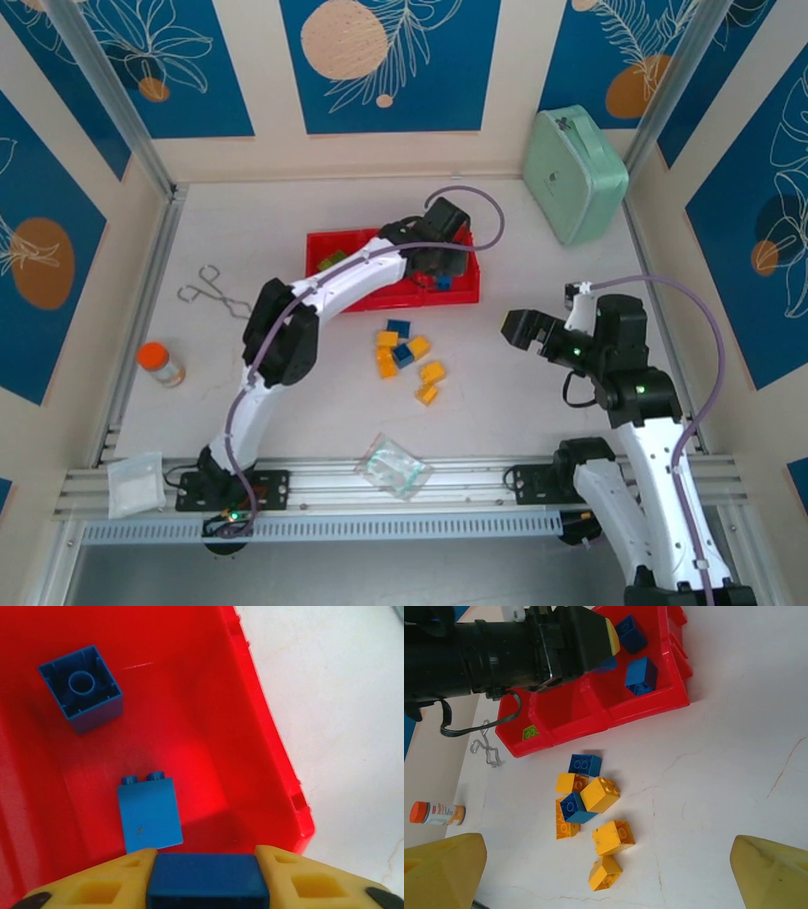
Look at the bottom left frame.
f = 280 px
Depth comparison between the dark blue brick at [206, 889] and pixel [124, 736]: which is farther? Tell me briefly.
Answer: pixel [124, 736]
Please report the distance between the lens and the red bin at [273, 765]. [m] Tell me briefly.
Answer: Somewhere near 0.134m.
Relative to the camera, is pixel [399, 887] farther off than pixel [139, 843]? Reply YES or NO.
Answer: YES.
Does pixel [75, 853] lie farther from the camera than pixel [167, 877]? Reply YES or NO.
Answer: YES.
